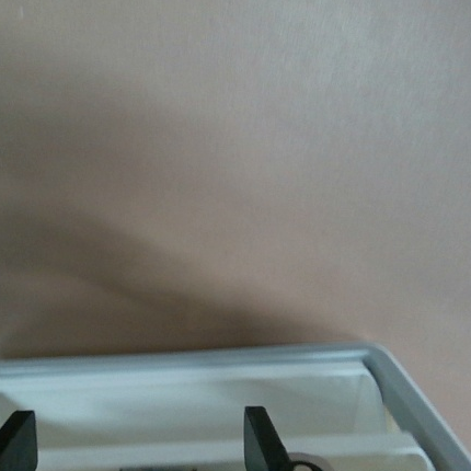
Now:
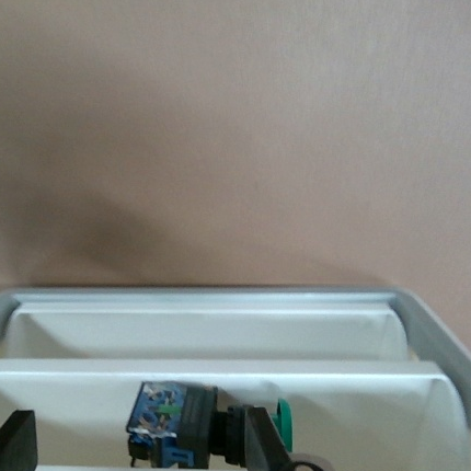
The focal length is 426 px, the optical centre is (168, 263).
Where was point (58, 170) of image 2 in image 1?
[25, 245]
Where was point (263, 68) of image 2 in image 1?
[226, 142]
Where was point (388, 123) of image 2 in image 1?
[351, 189]
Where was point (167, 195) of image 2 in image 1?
[137, 265]
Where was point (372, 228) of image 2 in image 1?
[343, 287]
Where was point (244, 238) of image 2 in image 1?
[218, 302]
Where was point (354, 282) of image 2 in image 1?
[328, 338]
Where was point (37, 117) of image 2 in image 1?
[0, 195]
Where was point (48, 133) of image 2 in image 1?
[13, 210]
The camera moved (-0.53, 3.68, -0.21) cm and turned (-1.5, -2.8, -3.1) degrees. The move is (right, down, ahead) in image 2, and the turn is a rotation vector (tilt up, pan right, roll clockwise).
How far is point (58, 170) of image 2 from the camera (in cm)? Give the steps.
In image 1: (25, 245)
Lens distortion: small
Corrected for the turn = (25, 245) rotated by (1.5, 2.8, 3.1) degrees = (49, 227)
Disparity in y = 227 - 170 = 57 px
Pixels from centre = 227 - 263 = -36 px
Depth = (focal length · move down - pixels from centre · move ahead) / disparity = (426 · 3.68 - (-36) · (-0.21)) / 57 = (1567.68 - 7.56) / 57 = 1560.12 / 57 = 27.4 cm
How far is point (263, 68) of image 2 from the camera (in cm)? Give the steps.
In image 1: (226, 142)
Lens distortion: small
Corrected for the turn = (226, 142) rotated by (1.5, 2.8, 3.1) degrees = (255, 133)
Disparity in y = 133 - 68 = 65 px
Pixels from centre = 133 - 263 = -130 px
Depth = (focal length · move down - pixels from centre · move ahead) / disparity = (426 · 3.68 - (-130) · (-0.21)) / 65 = (1567.68 - 27.3) / 65 = 1540.38 / 65 = 23.7 cm
